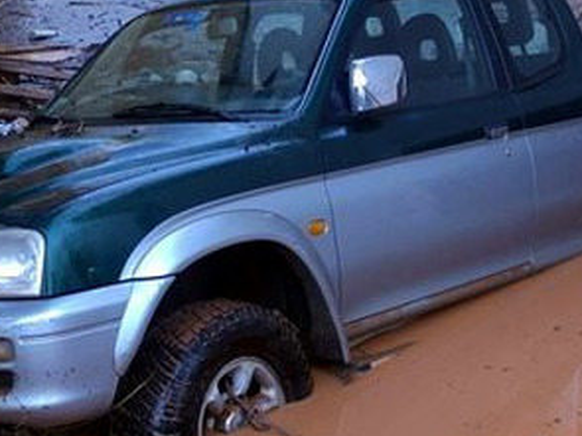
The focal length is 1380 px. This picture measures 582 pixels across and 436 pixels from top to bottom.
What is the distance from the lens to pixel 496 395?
5675 millimetres

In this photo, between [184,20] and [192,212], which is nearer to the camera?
[192,212]

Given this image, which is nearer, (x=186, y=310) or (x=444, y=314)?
(x=186, y=310)

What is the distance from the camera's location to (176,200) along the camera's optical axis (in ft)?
15.9

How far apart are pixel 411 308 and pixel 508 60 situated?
1291 mm

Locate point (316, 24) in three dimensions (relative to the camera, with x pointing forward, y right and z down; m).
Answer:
(5.75, 0.11, -0.81)

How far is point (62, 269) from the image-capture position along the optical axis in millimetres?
4562

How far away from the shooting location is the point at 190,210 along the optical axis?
4.88m

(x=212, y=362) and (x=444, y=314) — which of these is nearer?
(x=212, y=362)

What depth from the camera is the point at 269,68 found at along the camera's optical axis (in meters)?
5.70

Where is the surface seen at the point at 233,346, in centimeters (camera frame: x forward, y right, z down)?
(499, -21, 46)

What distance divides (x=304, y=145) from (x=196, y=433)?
3.89ft

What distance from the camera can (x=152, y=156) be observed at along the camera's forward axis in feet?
16.9

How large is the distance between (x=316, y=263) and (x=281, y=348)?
353 millimetres

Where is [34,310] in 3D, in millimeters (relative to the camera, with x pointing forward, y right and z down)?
(4520, -835, 301)

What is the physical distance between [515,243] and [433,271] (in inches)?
23.2

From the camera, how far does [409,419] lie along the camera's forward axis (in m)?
5.47

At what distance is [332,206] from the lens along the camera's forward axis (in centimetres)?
537

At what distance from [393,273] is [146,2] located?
9964mm

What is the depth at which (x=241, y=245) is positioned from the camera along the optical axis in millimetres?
5117

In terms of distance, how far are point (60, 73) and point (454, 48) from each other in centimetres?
498
